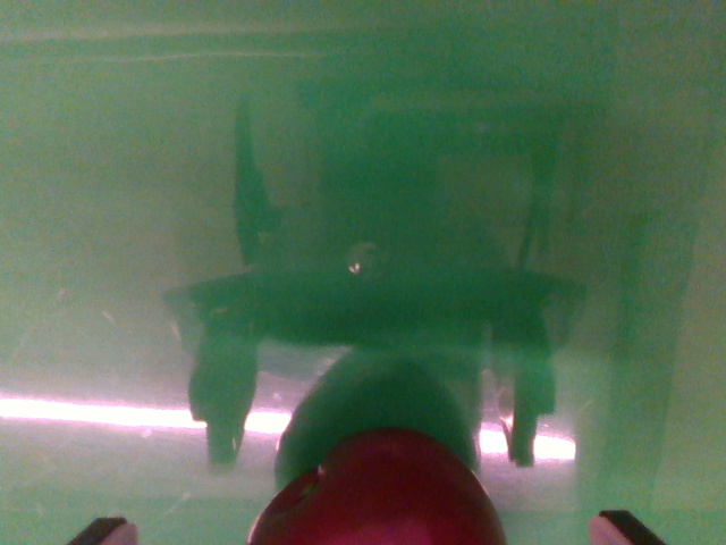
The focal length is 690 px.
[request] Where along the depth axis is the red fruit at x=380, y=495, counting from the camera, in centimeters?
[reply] around 12.9 centimeters
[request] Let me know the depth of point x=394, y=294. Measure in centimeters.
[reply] around 15.7 centimeters
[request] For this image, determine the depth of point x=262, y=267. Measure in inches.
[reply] around 6.1 inches
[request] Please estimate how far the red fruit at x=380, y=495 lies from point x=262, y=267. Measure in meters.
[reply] around 0.057 meters
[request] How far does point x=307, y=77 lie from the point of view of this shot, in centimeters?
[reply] around 14.6 centimeters
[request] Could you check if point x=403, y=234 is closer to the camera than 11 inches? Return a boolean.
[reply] true
